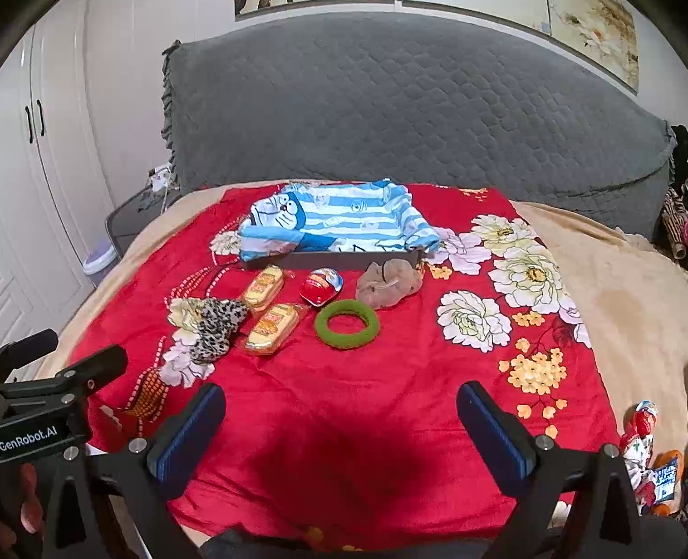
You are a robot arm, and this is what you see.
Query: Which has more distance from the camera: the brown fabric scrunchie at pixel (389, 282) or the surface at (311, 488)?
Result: The brown fabric scrunchie at pixel (389, 282) sits farther back.
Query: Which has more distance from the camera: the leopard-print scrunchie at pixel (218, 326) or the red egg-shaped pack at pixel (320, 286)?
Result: The red egg-shaped pack sits farther back.
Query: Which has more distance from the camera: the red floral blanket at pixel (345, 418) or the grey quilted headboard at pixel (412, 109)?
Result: The grey quilted headboard sits farther back.
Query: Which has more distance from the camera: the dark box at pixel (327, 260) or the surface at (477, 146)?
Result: The surface at (477, 146) sits farther back.
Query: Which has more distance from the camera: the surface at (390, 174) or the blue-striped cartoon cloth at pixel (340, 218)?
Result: The surface at (390, 174) sits farther back.
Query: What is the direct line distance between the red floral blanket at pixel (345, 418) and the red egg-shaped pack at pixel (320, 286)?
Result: approx 187 mm
